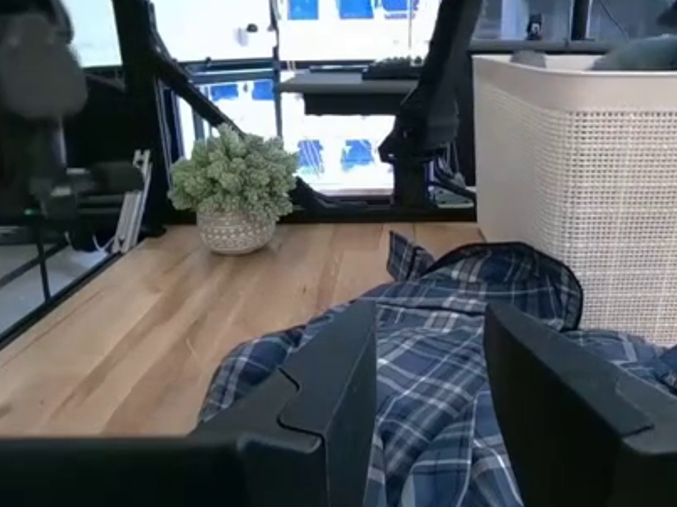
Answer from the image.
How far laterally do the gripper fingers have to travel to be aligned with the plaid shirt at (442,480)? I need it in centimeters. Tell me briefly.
Just about 1.8 cm right.
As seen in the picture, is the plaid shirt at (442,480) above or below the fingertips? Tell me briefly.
The plaid shirt at (442,480) appears below the fingertips in the picture.
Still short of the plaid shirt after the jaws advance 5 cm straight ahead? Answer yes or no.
yes
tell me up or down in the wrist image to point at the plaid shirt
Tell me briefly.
Down from the camera's view.
